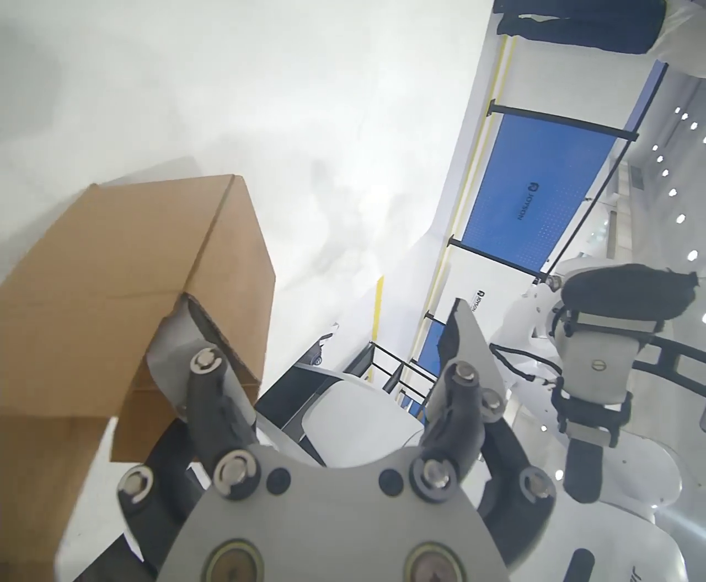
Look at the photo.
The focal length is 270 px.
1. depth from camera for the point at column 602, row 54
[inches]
65.0 inches.
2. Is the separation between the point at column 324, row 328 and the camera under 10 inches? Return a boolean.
False
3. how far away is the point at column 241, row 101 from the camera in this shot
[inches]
6.8 inches.
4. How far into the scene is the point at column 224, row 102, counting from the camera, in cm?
16.5 centimetres.
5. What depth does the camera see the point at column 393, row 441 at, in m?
0.472 metres.
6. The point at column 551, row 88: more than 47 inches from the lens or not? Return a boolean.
True
